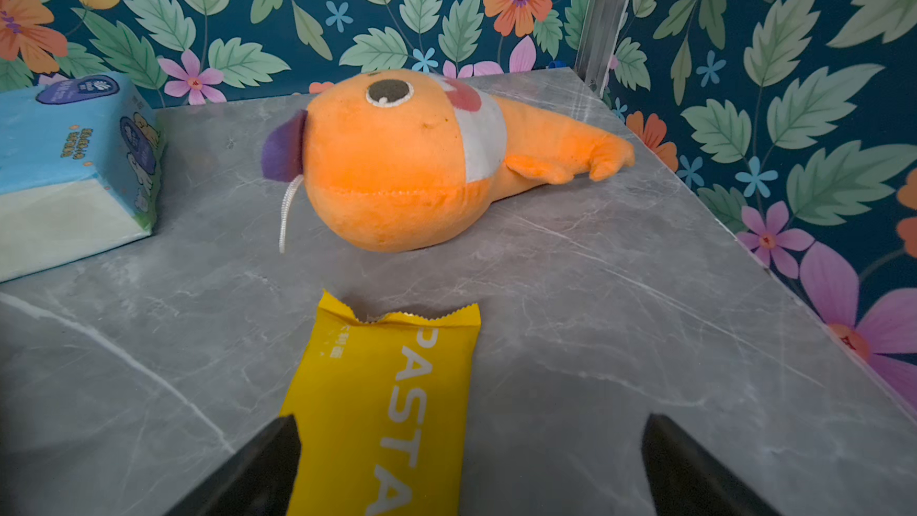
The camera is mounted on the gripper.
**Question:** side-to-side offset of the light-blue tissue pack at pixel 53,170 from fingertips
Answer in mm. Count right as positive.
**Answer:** -231

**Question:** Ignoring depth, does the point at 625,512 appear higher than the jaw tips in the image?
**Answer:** No.

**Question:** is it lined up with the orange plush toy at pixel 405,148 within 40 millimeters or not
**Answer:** No.

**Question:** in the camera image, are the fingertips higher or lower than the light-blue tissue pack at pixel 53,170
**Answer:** Lower.

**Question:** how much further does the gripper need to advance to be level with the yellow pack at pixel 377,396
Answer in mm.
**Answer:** 42

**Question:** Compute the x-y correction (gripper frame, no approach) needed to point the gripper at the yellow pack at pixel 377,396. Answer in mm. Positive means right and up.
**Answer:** (-37, -38)

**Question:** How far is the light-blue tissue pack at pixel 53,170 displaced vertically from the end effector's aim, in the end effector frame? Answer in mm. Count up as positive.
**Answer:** +28

